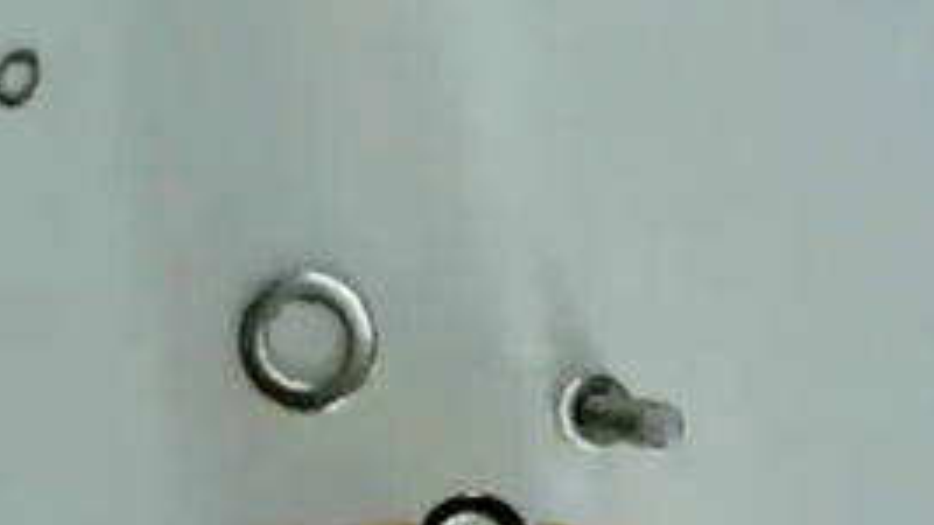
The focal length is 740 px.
Grasp planning: width of the small washer at x=320, y=288? Use cm.
Answer: Roughly 3.5 cm.
